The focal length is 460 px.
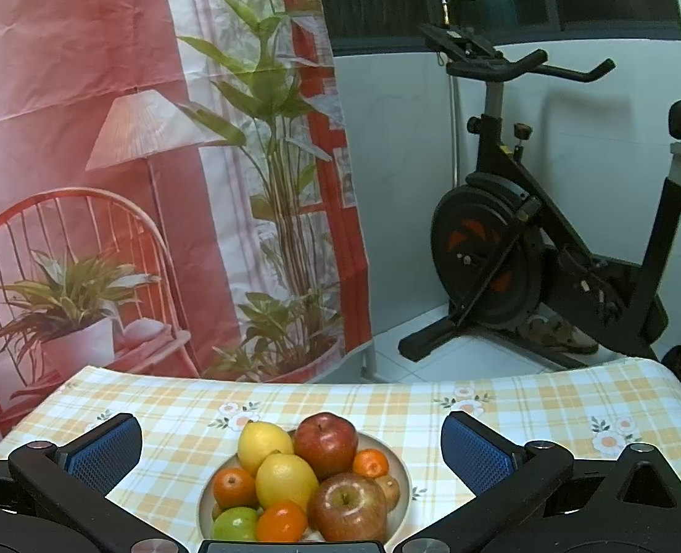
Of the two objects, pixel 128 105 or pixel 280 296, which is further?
pixel 280 296

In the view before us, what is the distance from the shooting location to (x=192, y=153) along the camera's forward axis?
2.687ft

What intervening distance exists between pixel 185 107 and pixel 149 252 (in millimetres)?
282

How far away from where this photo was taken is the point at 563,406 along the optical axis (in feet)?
1.54

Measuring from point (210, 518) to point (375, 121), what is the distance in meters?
1.34

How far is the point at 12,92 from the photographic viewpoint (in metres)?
0.56

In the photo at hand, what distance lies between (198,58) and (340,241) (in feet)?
1.76

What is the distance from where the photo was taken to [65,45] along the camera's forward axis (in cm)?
60.6

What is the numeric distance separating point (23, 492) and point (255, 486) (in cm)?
33.9

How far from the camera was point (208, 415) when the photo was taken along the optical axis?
55.0cm

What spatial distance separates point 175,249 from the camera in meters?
0.83

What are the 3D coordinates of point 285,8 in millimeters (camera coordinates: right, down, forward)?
(-106, -597, 892)

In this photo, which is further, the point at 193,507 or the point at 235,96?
the point at 235,96

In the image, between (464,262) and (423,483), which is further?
(464,262)

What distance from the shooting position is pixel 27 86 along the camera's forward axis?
578mm

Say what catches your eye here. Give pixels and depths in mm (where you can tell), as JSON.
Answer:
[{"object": "pale plate", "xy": [400, 471], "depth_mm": 390}, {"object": "checked tablecloth", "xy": [375, 407], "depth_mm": 530}, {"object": "black exercise bike", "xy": [560, 247]}, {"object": "green fruit", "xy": [234, 523], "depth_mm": 330}]

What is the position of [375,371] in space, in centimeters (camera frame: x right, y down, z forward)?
(10.6, 27.7, 133.3)

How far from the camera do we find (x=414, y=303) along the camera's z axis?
5.648 feet
